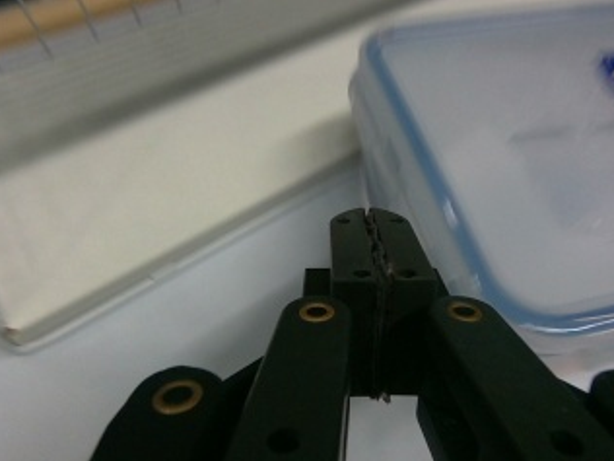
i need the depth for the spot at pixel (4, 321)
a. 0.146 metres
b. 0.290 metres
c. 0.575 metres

a

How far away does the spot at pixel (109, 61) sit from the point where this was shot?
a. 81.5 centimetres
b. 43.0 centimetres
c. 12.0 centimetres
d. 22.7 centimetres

d

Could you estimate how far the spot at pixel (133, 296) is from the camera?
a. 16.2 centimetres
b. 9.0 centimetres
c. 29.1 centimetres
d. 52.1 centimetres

a

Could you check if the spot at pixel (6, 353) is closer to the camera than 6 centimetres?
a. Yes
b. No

b

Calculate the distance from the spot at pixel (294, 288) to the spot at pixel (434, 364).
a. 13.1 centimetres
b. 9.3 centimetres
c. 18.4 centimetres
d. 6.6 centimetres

b

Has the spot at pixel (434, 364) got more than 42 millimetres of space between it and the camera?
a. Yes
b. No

a

